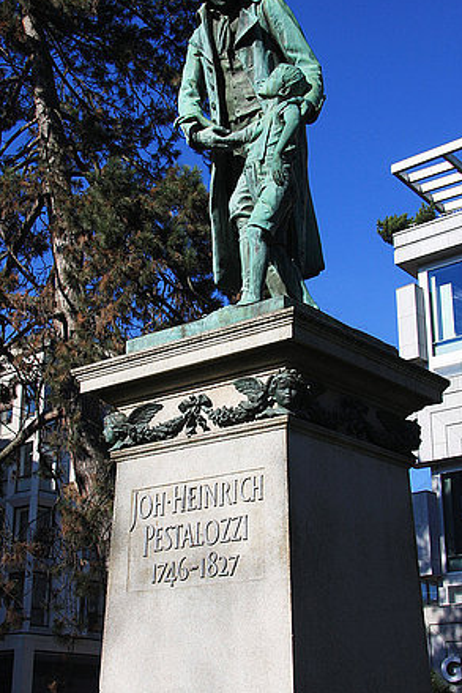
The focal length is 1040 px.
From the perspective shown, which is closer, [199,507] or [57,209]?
[199,507]

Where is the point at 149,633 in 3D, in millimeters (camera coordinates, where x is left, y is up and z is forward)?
(472, -1652, 6021)

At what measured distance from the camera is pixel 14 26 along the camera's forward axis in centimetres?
1781

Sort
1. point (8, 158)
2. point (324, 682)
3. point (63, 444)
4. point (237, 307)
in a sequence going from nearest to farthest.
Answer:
point (324, 682) → point (237, 307) → point (63, 444) → point (8, 158)

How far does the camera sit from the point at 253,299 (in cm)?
654

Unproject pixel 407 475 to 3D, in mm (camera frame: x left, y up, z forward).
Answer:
(-1128, -826, 6674)

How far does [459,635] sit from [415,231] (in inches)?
568

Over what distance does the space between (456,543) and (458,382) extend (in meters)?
5.37

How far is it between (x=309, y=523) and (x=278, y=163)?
2.41 meters

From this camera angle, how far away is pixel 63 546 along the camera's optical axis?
15778 millimetres

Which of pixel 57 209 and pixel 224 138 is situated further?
pixel 57 209

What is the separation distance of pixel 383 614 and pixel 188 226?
1132 centimetres

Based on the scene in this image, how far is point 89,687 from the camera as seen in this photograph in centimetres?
4201

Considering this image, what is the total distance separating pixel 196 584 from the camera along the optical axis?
5898mm

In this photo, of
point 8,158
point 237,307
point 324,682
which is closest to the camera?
point 324,682

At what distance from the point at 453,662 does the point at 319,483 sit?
30265 millimetres

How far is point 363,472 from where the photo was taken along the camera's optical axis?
6286 mm

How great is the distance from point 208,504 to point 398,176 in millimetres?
34873

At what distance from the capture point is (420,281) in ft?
128

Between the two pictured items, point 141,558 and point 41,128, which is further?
point 41,128

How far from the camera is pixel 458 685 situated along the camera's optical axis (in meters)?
33.9

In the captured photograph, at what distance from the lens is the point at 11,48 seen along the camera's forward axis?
18.7 m

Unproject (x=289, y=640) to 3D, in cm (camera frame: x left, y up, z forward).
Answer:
(-30, -149, 530)
